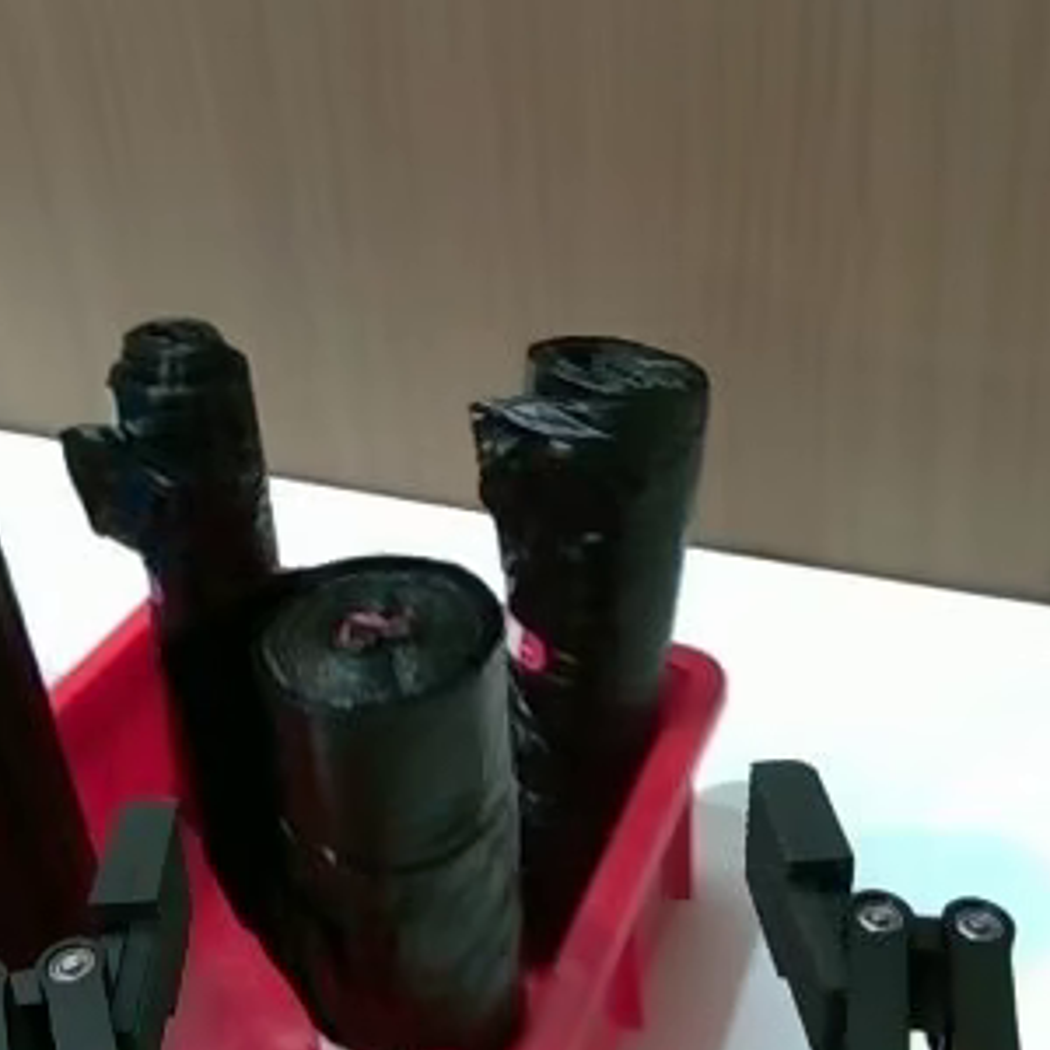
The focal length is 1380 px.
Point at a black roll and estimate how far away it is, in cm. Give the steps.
Position in the image: (383, 659)
Edges: (287, 843), (517, 832)
Size in pixels = √((517 − 287)² + (843 − 832)²) = 230 px
Real size ≈ 4.2 cm
Depth = focal length × real size / size in pixels = 1380 × 4.2 / 230 = 25.2 cm
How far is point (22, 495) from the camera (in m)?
0.639
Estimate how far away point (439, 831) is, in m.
0.234
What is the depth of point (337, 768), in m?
0.226
